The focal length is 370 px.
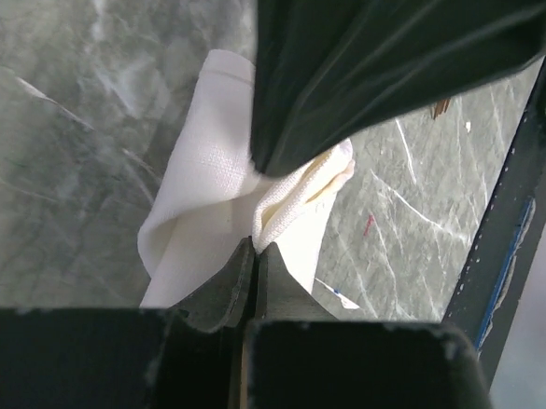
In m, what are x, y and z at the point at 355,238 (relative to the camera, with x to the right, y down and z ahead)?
(0.051, 0.022, 0.228)

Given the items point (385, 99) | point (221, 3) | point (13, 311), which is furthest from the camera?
point (221, 3)

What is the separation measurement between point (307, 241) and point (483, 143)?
0.235 meters

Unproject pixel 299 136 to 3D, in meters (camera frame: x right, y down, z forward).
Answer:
(0.007, -0.018, 0.094)

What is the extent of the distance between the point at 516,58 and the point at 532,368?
47.5 cm

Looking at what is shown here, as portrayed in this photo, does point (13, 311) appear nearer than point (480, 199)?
Yes

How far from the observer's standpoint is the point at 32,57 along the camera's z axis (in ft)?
0.413

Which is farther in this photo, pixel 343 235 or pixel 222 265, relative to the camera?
pixel 343 235

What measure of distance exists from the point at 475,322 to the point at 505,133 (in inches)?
6.91

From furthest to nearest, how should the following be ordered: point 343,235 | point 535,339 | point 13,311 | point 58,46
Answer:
point 535,339 > point 343,235 > point 58,46 > point 13,311

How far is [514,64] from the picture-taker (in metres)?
0.084

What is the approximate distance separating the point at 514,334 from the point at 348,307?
0.871 feet

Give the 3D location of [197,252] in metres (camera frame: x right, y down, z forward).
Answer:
(-0.029, 0.019, 0.143)

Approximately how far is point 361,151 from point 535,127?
0.254m

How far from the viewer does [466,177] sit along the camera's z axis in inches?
11.72

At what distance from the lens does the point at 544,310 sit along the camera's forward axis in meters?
0.425

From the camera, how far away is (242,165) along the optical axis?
0.138 meters

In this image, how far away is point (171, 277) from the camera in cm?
14.6

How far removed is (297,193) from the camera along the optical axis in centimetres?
13.3

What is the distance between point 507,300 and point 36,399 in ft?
1.368

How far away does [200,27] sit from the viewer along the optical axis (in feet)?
0.521

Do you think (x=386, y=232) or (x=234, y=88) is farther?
(x=386, y=232)

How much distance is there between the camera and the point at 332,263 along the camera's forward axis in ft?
0.717
